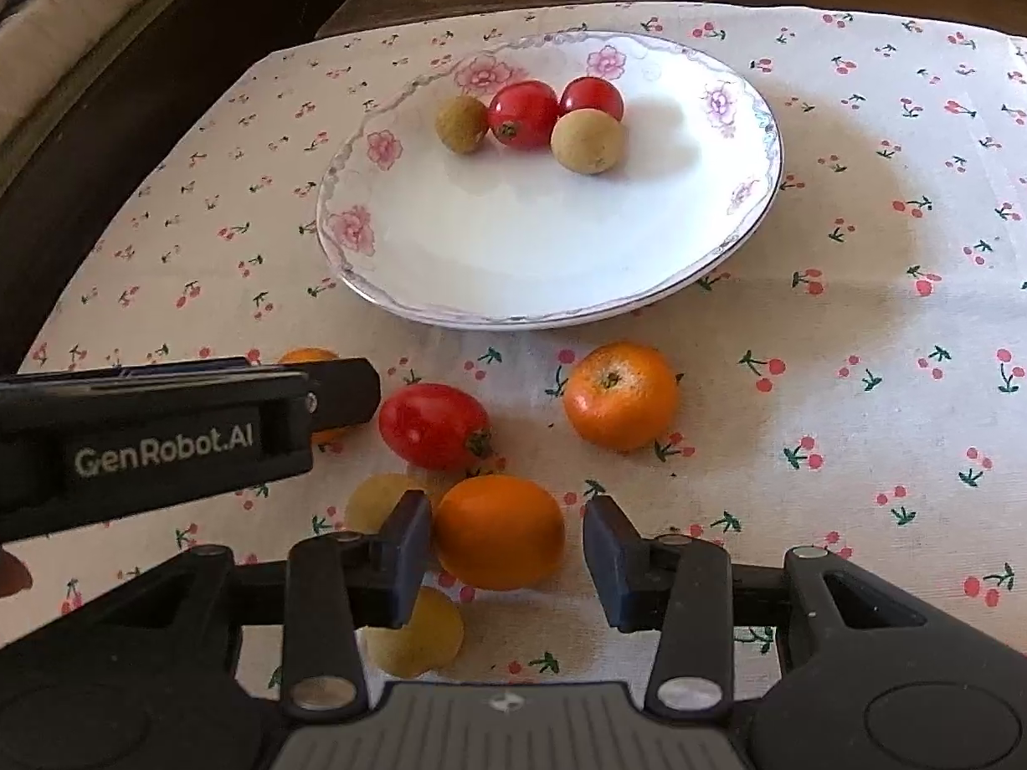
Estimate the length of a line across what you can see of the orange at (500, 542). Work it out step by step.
True size ≈ 2.7 cm
Edges: (500, 474), (500, 591)
Size in pixels = 591 − 474 = 117 px
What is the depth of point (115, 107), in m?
0.368
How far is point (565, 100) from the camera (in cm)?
25.9
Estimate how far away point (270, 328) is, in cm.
25.8
